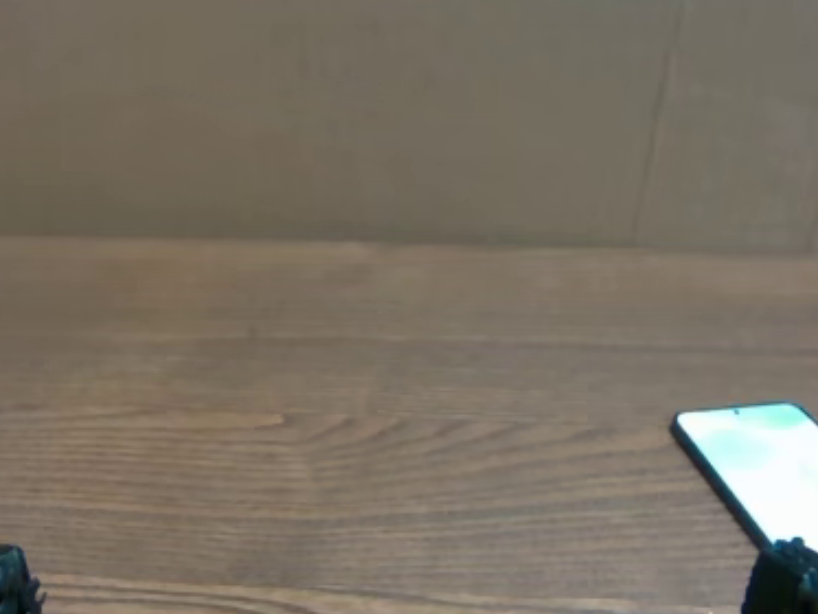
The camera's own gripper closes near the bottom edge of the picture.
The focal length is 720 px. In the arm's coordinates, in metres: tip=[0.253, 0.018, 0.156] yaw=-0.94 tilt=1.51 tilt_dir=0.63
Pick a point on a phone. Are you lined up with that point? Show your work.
Phone: at (788, 479)
Where the gripper would land if it went straight down: below the picture
Offset right in the picture ≈ 0.200 m
Offset up in the picture ≈ 0.198 m
Picture right, in the arm's axes = (cos(yaw), sin(yaw)) = (cos(-0.94), sin(-0.94)) = (0.590, -0.808)
Picture up, in the arm's axes = (-sin(yaw), cos(yaw)) = (0.808, 0.590)
Move = offset right · picture right + offset up · picture up = 0.200 · (0.590, -0.808) + 0.198 · (0.808, 0.590) = (0.278, -0.045) m
Target = tip + move = (0.253, 0.018) + (0.278, -0.045) = (0.531, -0.027) m
Distance to move = √(0.278² + (-0.045)²) = 0.282 m
Lined up (within 0.02 m)? 0.282 ≥ 0.02, so no
